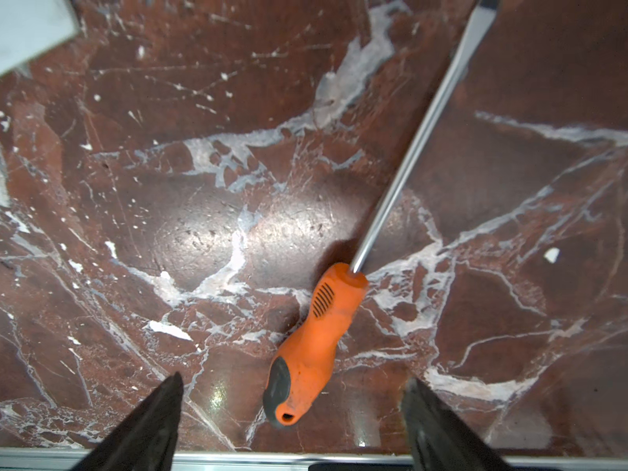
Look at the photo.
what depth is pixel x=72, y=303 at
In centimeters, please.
14.8
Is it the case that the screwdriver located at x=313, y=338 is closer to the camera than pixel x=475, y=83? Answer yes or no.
No
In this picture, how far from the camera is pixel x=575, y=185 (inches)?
4.4
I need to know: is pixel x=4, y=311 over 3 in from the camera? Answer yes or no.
Yes
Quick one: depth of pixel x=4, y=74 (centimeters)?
9.0
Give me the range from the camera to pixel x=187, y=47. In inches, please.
3.5
